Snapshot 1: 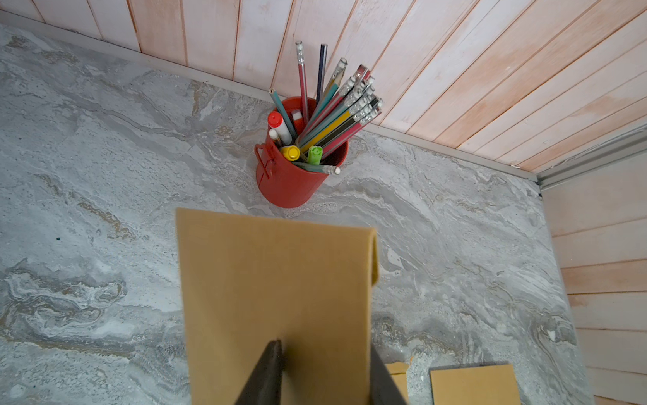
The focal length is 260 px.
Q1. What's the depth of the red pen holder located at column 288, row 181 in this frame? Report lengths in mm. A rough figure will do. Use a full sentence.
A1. From the lens, the red pen holder located at column 288, row 181 is about 303 millimeters away.

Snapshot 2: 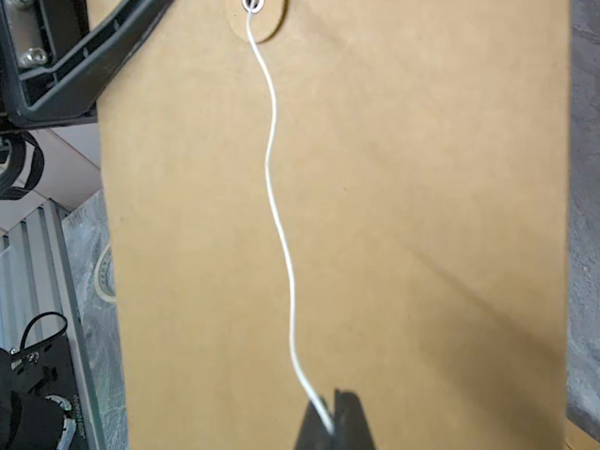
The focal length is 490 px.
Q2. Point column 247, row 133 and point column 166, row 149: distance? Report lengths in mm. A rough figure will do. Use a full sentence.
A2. A straight line from point column 247, row 133 to point column 166, row 149 would be 38 millimeters long.

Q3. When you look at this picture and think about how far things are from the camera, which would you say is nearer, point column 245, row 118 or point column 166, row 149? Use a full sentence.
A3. Comparing point column 245, row 118 with point column 166, row 149, the nearer to the camera is point column 245, row 118.

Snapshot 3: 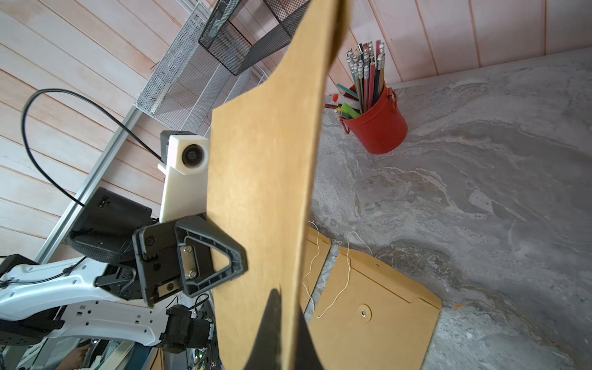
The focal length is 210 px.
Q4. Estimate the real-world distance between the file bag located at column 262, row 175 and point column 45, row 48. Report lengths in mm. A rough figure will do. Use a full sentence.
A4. Between the file bag located at column 262, row 175 and point column 45, row 48, the distance is 814 millimeters.

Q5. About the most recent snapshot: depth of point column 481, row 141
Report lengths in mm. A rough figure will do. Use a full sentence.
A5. In camera coordinates, point column 481, row 141 has a depth of 322 millimeters.

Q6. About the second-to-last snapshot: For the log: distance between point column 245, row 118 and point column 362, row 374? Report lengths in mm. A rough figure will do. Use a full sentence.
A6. The real-world distance between point column 245, row 118 and point column 362, row 374 is approximately 78 millimeters.

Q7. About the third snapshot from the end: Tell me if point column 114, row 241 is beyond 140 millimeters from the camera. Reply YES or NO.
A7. YES

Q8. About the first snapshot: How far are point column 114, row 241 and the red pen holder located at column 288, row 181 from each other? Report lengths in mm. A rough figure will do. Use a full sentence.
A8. Between point column 114, row 241 and the red pen holder located at column 288, row 181, the distance is 207 millimeters.

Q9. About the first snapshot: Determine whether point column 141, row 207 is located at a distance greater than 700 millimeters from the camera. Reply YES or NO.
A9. NO

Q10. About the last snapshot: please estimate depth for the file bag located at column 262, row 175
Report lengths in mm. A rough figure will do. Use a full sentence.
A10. The distance between the lens and the file bag located at column 262, row 175 is 106 millimeters.

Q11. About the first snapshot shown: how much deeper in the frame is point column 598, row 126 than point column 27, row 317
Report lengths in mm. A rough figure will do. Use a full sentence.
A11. The depth of point column 598, row 126 exceeds that of point column 27, row 317 by 272 millimeters.

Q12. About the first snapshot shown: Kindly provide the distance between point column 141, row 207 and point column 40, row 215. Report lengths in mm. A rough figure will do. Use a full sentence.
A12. The direct distance between point column 141, row 207 and point column 40, row 215 works out to 92 millimeters.

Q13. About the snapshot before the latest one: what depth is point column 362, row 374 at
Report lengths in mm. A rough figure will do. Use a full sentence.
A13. Seen from the camera, point column 362, row 374 lies at a depth of 144 millimeters.

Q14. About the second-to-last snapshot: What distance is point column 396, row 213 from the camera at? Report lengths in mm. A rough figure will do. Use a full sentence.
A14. The picture puts point column 396, row 213 at a depth of 124 millimeters.

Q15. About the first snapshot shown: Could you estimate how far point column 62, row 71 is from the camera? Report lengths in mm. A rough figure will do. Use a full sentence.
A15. From the lens, point column 62, row 71 is about 323 millimeters away.

